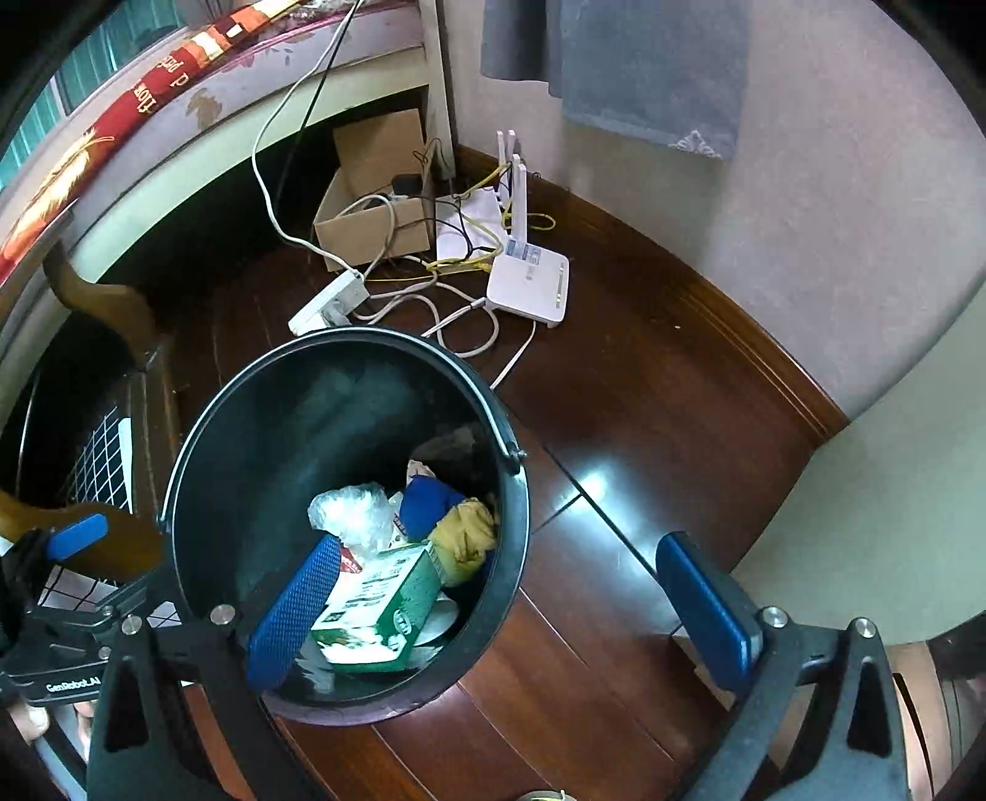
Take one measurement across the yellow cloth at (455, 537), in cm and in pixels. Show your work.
True size ≈ 5.5 cm
Edges: (439, 521), (483, 563)
Size in the image = √((483 − 439)² + (563 − 521)²) = 61 px
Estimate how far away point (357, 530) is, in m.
0.337
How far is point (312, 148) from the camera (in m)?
0.582
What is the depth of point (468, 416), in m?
0.224
